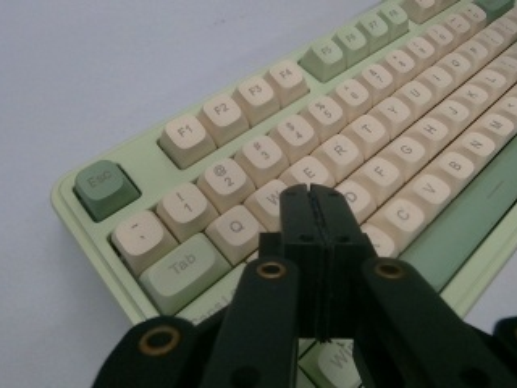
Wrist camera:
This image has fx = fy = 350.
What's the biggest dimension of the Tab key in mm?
26 mm.
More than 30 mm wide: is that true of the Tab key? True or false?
False.
